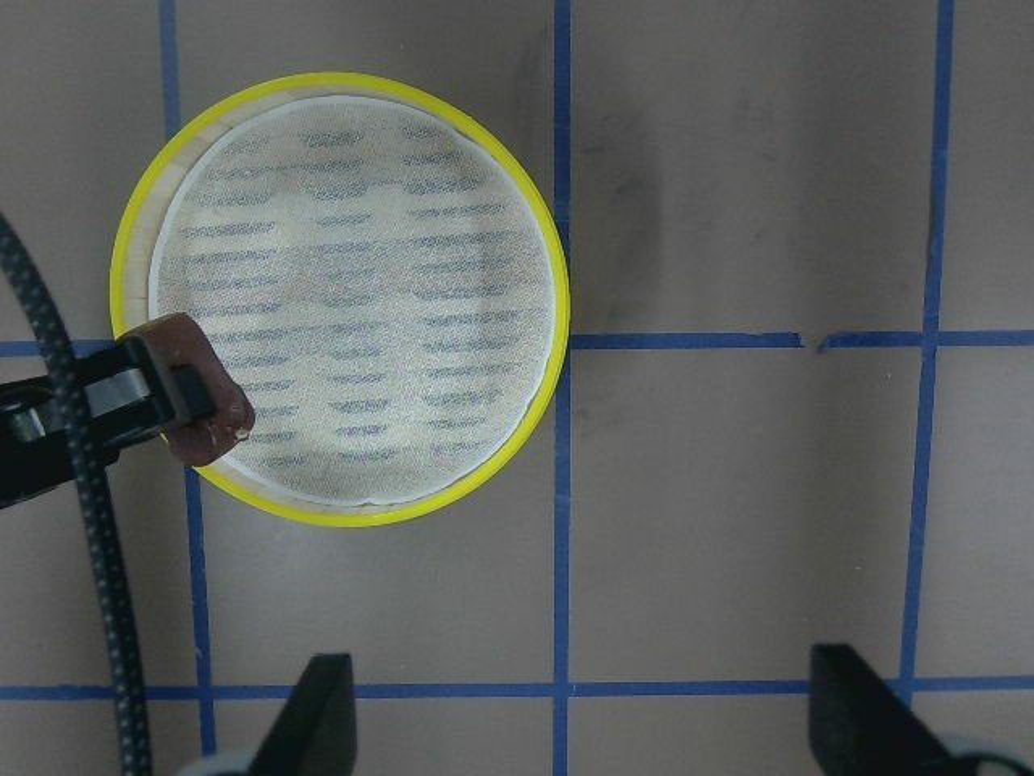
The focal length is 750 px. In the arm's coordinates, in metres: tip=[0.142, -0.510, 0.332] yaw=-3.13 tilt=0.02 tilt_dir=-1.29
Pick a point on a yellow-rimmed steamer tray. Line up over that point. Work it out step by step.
Yellow-rimmed steamer tray: pixel (361, 249)
Where the gripper would land: (543, 440)
Error right in the picture ≈ -0.098 m
Error up in the picture ≈ 0.116 m
Picture right, in the arm's axes = (cos(yaw), sin(yaw)) = (cos(-3.13), sin(-3.13)) = (-1.000, -0.012)
Picture up, in the arm's axes = (-sin(yaw), cos(yaw)) = (0.012, -1.000)
Move = error right * picture right + error up * picture up = -0.098 * (-1.000, -0.012) + 0.116 * (0.012, -1.000) = (0.099, -0.115) m
New position = tip + move = (0.142, -0.510) + (0.099, -0.115) = (0.241, -0.625) m
Length of the move = sqrt(0.099^2 + (-0.115)^2) = 0.152 m
Lined up already (within 0.02 m)? 0.152 >= 0.02, so no
